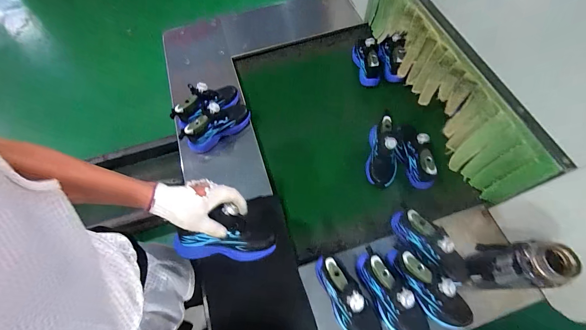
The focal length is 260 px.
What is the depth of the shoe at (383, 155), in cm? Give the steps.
Opposite edges: (387, 113), (377, 187)
True size across the line of sight ≈ 20.8 cm
Apparent size = √((387 − 377)² + (187 − 113)²) = 75 px
Depth = focal length × true size ÷ apparent size = 260 × 20.8 ÷ 75 = 72.1 cm
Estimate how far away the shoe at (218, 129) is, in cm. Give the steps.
Opposite edges: (191, 150), (242, 104)
True size across the line of sight ≈ 20.4 cm
Apparent size = √((242 − 191)² + (150 − 104)²) = 69 px
Depth = focal length × true size ÷ apparent size = 260 × 20.4 ÷ 69 = 76.9 cm
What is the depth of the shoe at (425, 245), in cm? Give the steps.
Opposite edges: (391, 218), (469, 276)
True size across the line of sight ≈ 22.7 cm
Apparent size = √((469 − 391)² + (276 − 218)²) = 97 px
Depth = focal length × true size ÷ apparent size = 260 × 22.7 ÷ 97 = 60.8 cm
